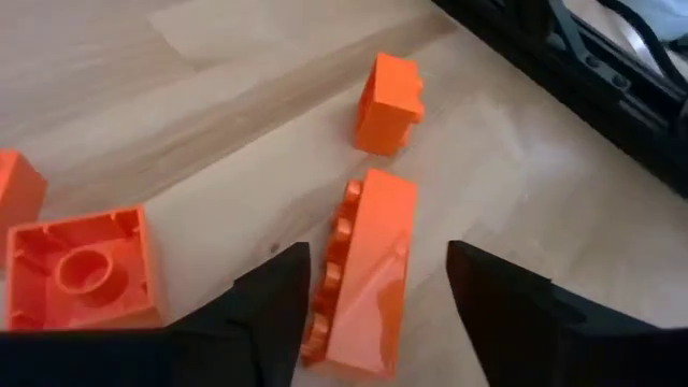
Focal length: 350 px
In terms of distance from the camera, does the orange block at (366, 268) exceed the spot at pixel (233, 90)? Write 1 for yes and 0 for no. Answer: 0
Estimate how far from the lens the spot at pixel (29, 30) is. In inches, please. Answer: I'd say 6.0 in.
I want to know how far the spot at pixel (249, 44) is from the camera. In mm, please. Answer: The depth is 184 mm.
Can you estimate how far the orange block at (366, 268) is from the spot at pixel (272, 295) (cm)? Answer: The distance is about 4.2 cm.
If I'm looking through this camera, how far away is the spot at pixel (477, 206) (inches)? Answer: Its depth is about 6.7 in.
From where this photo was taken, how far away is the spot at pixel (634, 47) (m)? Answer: 0.316 m or so.
